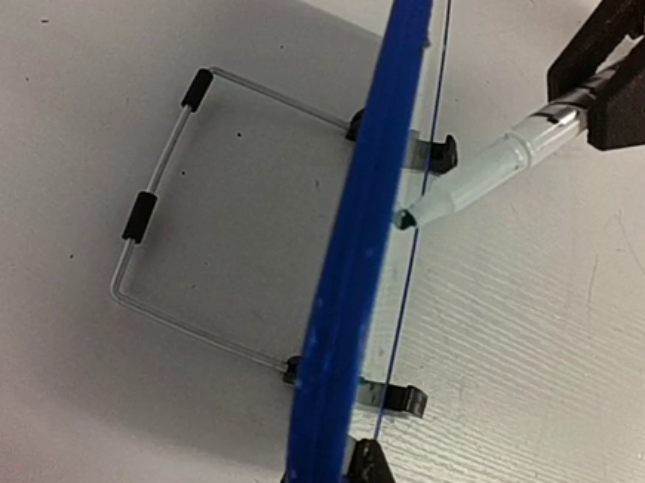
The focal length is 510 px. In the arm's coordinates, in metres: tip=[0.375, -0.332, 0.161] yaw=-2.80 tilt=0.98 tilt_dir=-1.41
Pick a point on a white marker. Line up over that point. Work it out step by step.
White marker: pixel (547, 129)
Going straight down, the gripper lands at: (263, 456)
Offset right in the image ≈ 0.038 m
Offset up in the image ≈ 0.065 m
Image right, in the arm's axes = (cos(yaw), sin(yaw)) = (cos(-2.80), sin(-2.80)) = (-0.942, -0.335)
Image up, in the arm's axes = (-sin(yaw), cos(yaw)) = (0.335, -0.942)
Move = offset right × image right + offset up × image up = 0.038 × (-0.942, -0.335) + 0.065 × (0.335, -0.942) = (-0.014, -0.074) m
Goal = tip + move = (0.375, -0.332) + (-0.014, -0.074) = (0.361, -0.406) m
Distance to move = √((-0.014)² + (-0.074)²) = 0.075 m
Lined up already (within 0.02 m)? 0.075 ≥ 0.02, so no
